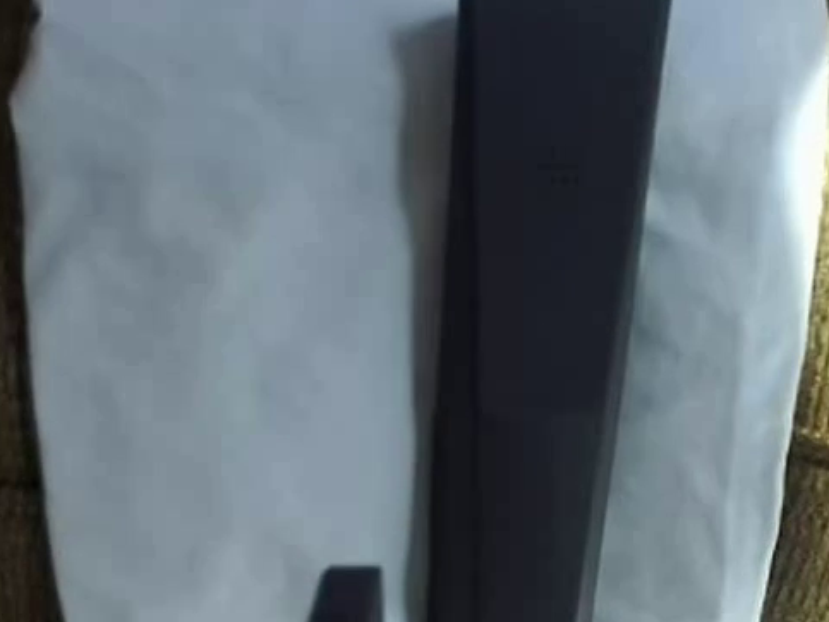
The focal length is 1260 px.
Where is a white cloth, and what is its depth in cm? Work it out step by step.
Position in the image: (235, 91)
Edges: (31, 339), (804, 339)
Size in pixels = 804 - 31 = 773 px
Real size ~ 18.4 cm
Distance from the camera = focal length * real size / size in pixels = 1260 * 18.4 / 773 = 30.0 cm
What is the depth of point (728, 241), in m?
0.301
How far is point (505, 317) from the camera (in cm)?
28.8
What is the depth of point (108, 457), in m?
0.297
